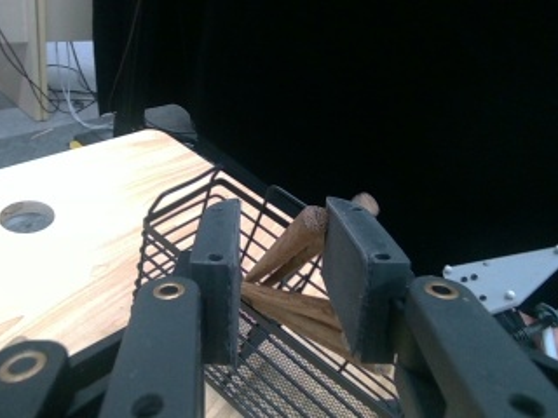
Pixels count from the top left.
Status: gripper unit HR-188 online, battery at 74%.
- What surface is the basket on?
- It is on a light wooden tabletop.
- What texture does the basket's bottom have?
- A fine wire mesh
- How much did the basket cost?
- I can't tell the basket's price from the photo.
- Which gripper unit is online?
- The gripper unit online is HR-188.
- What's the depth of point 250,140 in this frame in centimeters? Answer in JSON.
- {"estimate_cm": 148}
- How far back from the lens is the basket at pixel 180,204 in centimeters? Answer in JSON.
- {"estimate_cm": 26}
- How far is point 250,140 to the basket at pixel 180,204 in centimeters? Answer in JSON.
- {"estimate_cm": 125}
